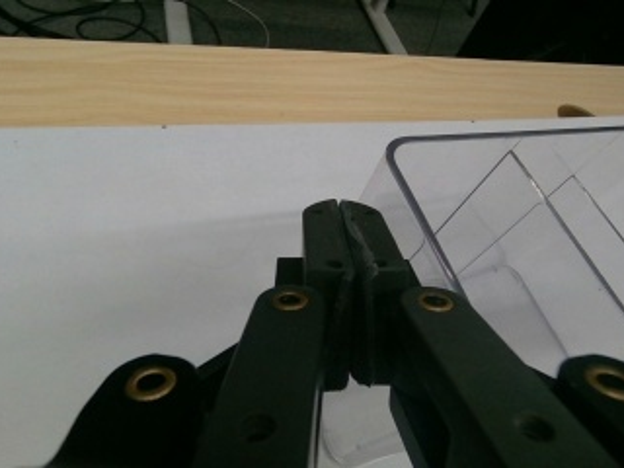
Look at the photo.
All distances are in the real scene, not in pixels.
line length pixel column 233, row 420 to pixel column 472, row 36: 1458 millimeters
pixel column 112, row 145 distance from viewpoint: 203 millimeters
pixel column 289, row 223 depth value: 204 millimeters
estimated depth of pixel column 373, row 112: 297 millimeters
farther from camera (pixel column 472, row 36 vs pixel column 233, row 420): pixel column 472, row 36
